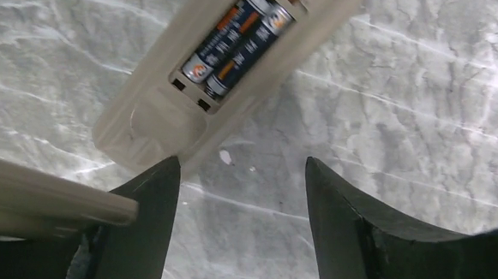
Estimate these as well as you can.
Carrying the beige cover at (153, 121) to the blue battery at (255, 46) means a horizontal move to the right in the frame.
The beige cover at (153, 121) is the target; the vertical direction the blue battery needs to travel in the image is down.
